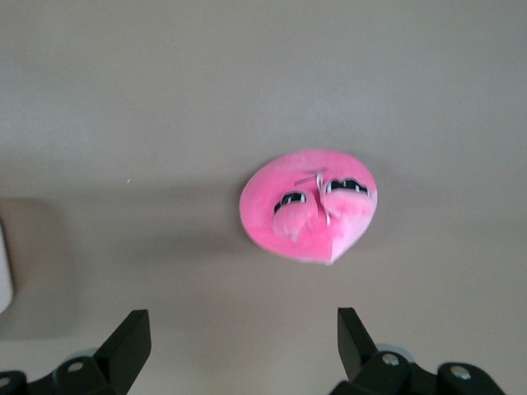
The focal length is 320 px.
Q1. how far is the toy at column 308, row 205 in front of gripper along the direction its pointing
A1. The toy at column 308, row 205 is 16.8 centimeters ahead.

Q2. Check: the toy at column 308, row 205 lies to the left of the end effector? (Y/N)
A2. N

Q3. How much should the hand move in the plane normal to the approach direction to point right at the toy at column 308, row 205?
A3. It's 5.6 centimeters to the right and 3.4 centimeters up in the gripper's frame.

